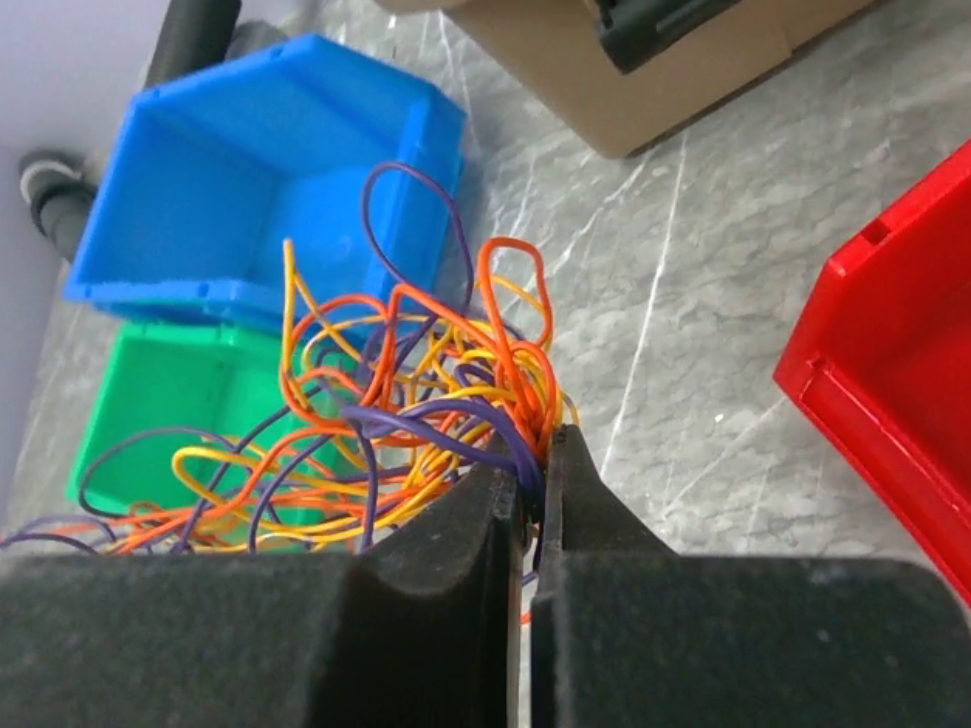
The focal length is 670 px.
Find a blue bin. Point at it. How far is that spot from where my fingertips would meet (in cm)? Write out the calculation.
Where the fingertips would meet: at (542, 437), depth ≈ 14.9 cm
Blue bin: at (253, 140), depth ≈ 47.9 cm
Forward = object depth − fingertip depth = 47.9 − 14.9 = 33.0 cm
Right of the fingertips ≈ -22.0 cm
Down from the fingertips ≈ -17.2 cm
Straight-line distance = √(forward² + right² + down²) = √(33.0² + (-22.0)² + (-17.2)²) = 43.2 cm
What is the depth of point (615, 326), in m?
0.342
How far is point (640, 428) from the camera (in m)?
0.319
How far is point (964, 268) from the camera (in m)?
0.247
